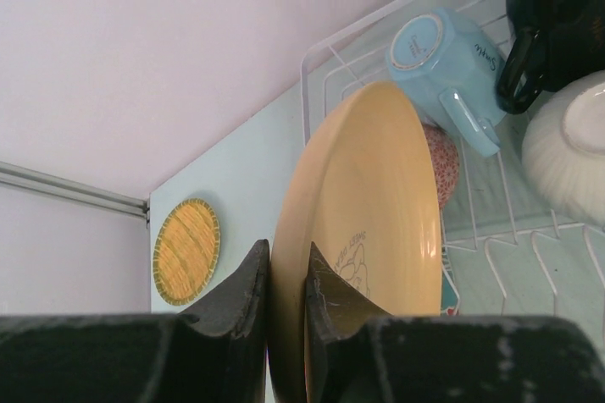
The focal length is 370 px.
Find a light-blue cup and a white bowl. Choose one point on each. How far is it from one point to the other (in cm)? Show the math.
Light-blue cup: at (445, 59), depth ≈ 27.7 cm
White bowl: at (586, 133), depth ≈ 23.8 cm
Gap across the image ≈ 10.0 cm
Depth gap = 27.7 − 23.8 = 3.9 cm
Distance = √(gap across the image² + depth gap²) = √(10.0² + 3.9²) = 10.7 cm
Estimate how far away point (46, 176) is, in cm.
66.3
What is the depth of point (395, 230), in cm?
23.4
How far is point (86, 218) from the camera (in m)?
0.719
